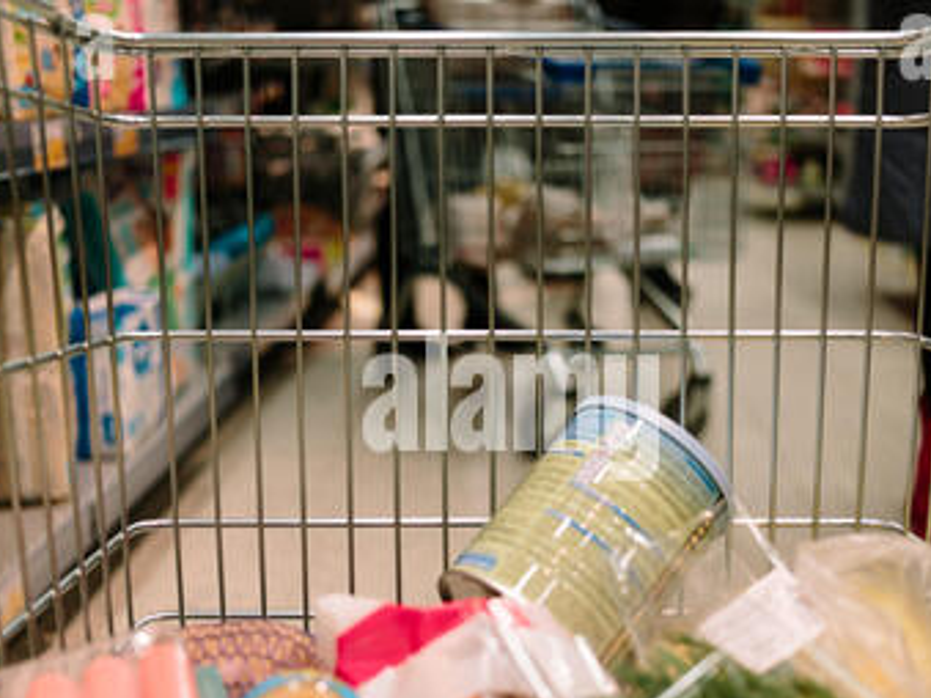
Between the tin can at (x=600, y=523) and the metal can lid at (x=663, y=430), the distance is eight centimetres.
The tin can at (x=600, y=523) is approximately ten centimetres in width.
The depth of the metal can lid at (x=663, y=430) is one hundred seven centimetres.
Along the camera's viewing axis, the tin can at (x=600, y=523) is one hundred three centimetres out.
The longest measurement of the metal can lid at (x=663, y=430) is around nine centimetres.
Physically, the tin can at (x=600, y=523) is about sixteen centimetres in length.
